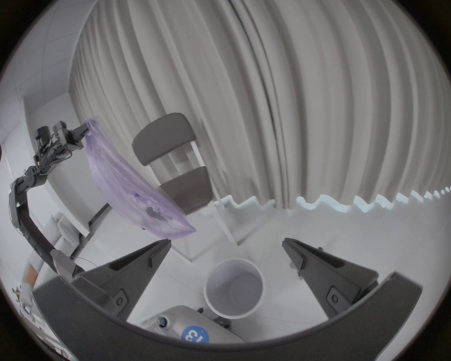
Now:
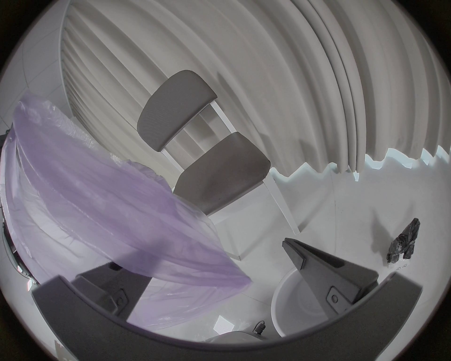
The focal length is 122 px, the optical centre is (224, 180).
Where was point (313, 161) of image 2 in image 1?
[257, 196]
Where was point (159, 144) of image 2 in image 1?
[146, 160]
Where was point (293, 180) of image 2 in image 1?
[242, 207]
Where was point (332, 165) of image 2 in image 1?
[273, 201]
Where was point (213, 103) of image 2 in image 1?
[192, 142]
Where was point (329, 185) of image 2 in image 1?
[267, 215]
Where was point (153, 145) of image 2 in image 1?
[141, 160]
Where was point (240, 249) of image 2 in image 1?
[193, 253]
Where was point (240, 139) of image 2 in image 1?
[203, 174]
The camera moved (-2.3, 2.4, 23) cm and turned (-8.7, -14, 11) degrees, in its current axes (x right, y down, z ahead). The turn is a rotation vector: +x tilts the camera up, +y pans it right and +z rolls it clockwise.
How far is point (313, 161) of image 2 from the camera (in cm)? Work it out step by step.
Same point in image 1: (257, 196)
Lens distortion: too large to triangulate
Depth by eye ≈ 56.7 cm
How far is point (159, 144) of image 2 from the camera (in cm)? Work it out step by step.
Same point in image 1: (146, 160)
Lens distortion: too large to triangulate
Depth by eye ≈ 53.5 cm
